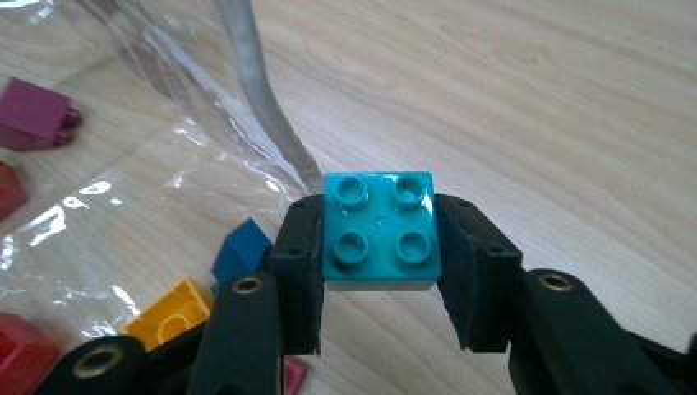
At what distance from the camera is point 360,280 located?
9.3 centimetres

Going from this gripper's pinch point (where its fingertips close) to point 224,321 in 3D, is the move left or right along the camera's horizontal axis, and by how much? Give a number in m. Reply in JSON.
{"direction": "left", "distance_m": 0.030}

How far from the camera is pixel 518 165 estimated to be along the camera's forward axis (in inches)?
7.35

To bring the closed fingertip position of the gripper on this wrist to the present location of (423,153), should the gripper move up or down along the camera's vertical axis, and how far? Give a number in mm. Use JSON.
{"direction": "up", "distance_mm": 30}

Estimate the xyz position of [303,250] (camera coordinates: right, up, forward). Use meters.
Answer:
(-0.009, -0.011, 0.074)

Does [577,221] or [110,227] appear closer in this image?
[577,221]

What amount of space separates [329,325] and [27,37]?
1.046 ft

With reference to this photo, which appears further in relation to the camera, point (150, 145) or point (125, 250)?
point (150, 145)

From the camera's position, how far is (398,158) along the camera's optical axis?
19.5 centimetres

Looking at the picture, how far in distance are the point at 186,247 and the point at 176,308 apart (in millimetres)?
40

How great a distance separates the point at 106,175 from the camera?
0.679ft

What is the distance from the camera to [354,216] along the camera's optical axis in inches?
4.00

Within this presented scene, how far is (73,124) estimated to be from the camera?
0.736 ft

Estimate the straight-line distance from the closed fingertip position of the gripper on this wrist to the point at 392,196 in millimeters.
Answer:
11

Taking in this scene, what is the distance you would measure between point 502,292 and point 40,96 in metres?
0.264

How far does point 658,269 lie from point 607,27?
0.519 ft

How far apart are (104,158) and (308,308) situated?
0.657 ft

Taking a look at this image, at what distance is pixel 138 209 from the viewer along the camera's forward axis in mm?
194

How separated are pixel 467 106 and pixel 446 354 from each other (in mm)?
135

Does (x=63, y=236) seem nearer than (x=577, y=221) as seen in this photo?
No

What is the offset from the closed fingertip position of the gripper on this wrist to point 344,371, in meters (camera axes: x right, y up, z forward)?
(-0.010, -0.067, 0.038)

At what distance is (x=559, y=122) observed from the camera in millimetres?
196

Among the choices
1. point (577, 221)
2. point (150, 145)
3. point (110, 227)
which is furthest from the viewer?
point (150, 145)

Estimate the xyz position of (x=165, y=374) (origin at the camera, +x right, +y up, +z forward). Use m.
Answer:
(-0.032, -0.030, 0.061)

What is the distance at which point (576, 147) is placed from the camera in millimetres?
189

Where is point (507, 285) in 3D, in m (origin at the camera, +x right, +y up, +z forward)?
(0.033, -0.018, 0.073)

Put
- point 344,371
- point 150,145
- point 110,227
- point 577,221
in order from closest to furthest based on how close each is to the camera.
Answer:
point 344,371, point 577,221, point 110,227, point 150,145
